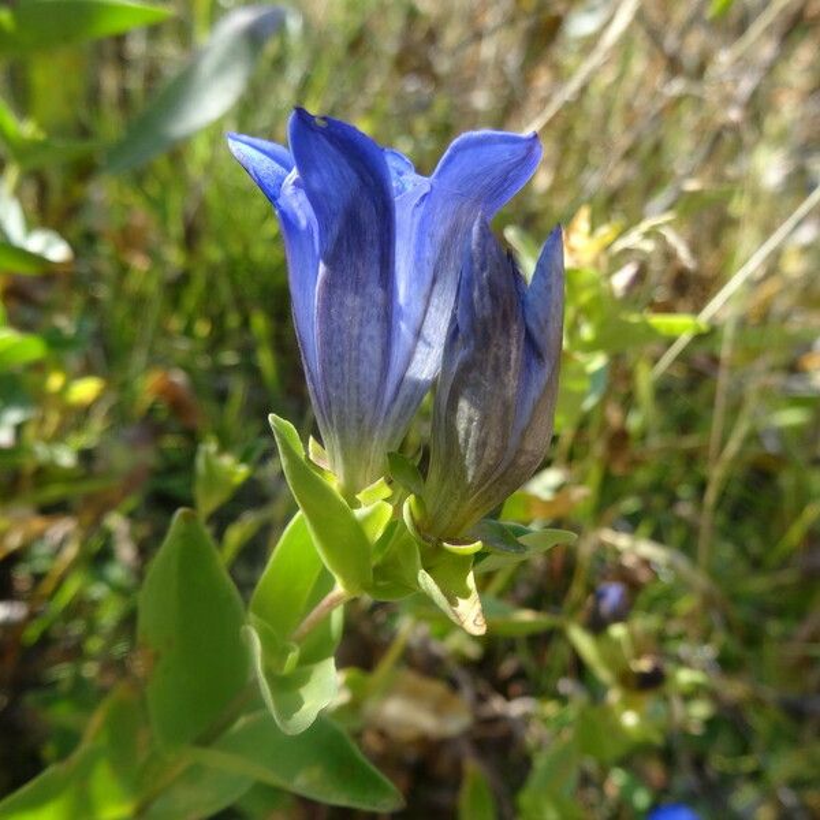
What's the minimum gripper opening that fits around the green leaf at (189, 633) (cm)? around 1.2 cm
If you measured from the camera, would the green leaf at (189, 633) or the green sepal at (324, 513) be closer? the green sepal
Work out how long the green sepal at (324, 513) is. Use cm. around 1.8 cm
Can you measure the green leaf at (189, 633) to the green sepal at (324, 513) (cm)? around 4.3 cm
How long is the blue petal at (349, 279) at its longest point (cm)? around 3.5 cm
Along the viewing direction, how far away is the blue petal at (349, 279) (cm)? around 14.7 cm
